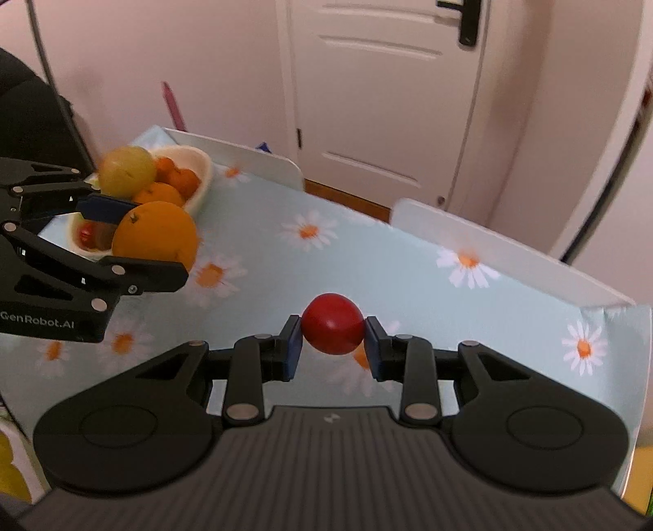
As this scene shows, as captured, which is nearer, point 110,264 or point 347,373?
point 110,264

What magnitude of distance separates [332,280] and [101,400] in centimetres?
21.1

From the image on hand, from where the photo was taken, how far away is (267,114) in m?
1.24

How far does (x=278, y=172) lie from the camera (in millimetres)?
326

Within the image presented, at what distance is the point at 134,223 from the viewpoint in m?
0.15

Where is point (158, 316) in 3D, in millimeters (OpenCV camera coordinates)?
(-149, 55, 227)

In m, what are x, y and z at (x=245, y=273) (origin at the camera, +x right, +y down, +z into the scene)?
(-0.075, 0.019, 0.259)

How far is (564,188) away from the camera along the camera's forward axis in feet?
0.94

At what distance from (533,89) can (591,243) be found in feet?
2.60

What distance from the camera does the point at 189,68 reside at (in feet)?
2.60

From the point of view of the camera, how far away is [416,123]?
1060mm

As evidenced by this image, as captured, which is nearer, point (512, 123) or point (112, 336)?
point (112, 336)

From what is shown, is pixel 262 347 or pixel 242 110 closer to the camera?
pixel 262 347

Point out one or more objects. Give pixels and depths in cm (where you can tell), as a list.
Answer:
- bowl (202, 180)
- small red tomato (333, 323): 13.3 cm
- daisy tablecloth (367, 262): 26.4 cm
- orange (155, 235): 15.2 cm

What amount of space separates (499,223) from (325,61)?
0.90m

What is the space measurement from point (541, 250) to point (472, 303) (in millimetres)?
175

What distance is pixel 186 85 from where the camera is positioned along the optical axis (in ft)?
2.68

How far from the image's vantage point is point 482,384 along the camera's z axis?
6.4cm
